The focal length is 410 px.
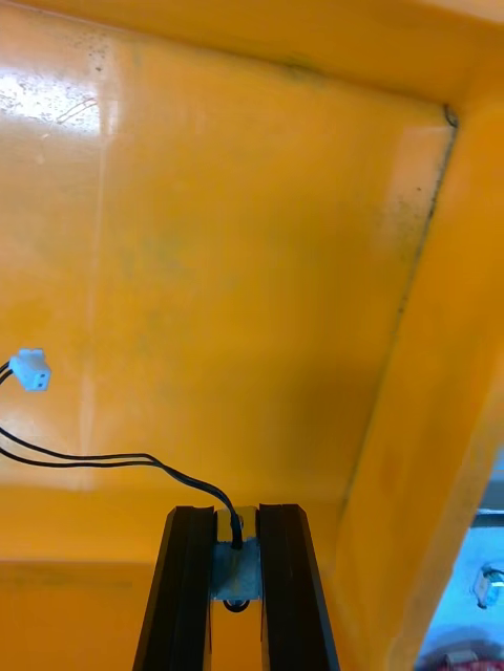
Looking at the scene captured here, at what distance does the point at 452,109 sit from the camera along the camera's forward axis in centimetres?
18.2

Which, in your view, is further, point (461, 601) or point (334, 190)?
point (461, 601)

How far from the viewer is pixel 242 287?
0.197 m

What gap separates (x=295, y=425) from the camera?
225 millimetres

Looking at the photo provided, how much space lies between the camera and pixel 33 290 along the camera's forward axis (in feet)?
0.608

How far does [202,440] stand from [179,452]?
1.4 centimetres

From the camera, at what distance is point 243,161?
0.591 ft

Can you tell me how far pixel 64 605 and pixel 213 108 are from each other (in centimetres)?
25.6

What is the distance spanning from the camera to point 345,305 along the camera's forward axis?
20.7 centimetres

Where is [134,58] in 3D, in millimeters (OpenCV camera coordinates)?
(-43, -107, 163)

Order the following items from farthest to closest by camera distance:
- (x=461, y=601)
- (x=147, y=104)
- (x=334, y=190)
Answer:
1. (x=461, y=601)
2. (x=334, y=190)
3. (x=147, y=104)

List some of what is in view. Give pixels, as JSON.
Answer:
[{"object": "black cable", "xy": [104, 458]}]

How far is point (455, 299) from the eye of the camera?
0.582ft

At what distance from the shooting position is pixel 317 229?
0.193 m

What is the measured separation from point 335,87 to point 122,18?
0.089 m

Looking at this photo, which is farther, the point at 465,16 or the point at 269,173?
the point at 269,173

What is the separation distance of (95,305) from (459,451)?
0.169 metres

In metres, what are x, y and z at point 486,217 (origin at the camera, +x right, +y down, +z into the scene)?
(0.099, -0.044, 0.166)
